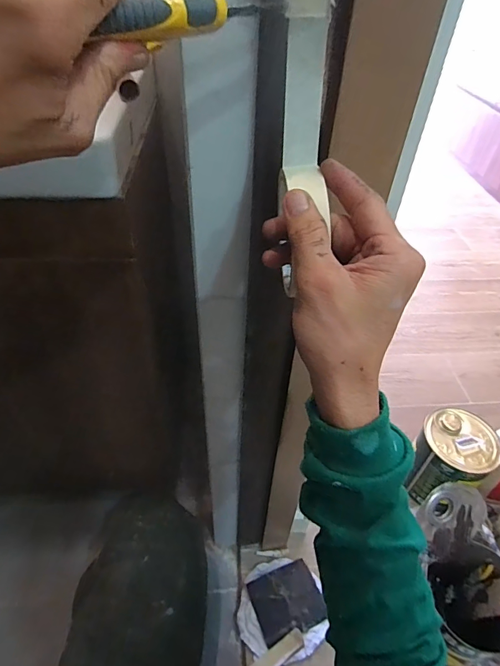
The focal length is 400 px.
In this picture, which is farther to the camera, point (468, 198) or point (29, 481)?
point (468, 198)

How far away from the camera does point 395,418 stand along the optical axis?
4.234ft

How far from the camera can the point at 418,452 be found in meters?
0.939

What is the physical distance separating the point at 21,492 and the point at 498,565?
3.354 ft

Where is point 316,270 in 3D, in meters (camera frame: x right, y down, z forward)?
(0.036, -0.034, 0.218)

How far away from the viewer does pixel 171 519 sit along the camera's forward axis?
770 mm

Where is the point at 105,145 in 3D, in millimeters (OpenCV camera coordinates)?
(-161, -208, 447)

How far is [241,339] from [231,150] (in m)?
0.210

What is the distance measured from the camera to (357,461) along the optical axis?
0.797 feet

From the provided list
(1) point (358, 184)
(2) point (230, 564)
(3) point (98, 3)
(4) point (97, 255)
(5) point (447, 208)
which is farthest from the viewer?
(5) point (447, 208)

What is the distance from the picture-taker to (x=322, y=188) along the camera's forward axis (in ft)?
0.842

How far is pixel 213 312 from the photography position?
0.430 metres

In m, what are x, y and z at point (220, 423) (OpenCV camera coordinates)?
(-0.043, 0.131, 0.580)

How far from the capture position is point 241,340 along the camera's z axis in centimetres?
46.4

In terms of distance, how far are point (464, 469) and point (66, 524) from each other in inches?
35.04

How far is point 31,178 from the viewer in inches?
17.95

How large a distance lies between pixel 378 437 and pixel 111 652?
58.0 centimetres

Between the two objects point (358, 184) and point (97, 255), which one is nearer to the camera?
point (358, 184)

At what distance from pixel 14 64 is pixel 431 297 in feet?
5.954

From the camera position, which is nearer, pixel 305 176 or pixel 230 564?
pixel 305 176

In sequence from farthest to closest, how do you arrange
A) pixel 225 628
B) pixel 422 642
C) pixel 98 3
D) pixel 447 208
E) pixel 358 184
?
pixel 447 208
pixel 225 628
pixel 422 642
pixel 358 184
pixel 98 3

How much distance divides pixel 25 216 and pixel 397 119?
0.433 meters

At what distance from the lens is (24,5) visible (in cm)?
13.8
